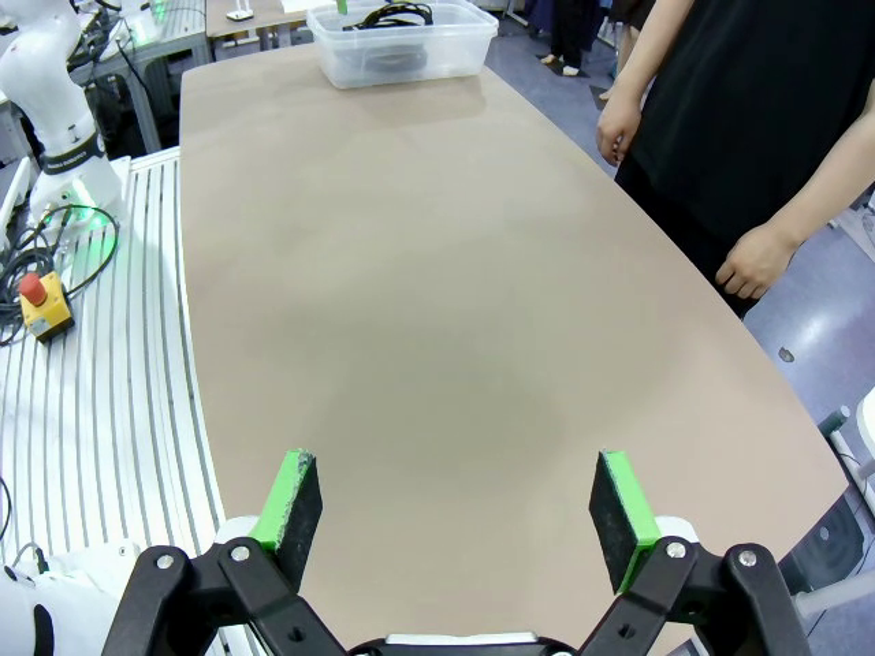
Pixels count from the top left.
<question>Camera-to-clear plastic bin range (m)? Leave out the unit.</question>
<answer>0.755</answer>
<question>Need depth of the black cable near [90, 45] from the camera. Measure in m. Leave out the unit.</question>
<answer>1.411</answer>
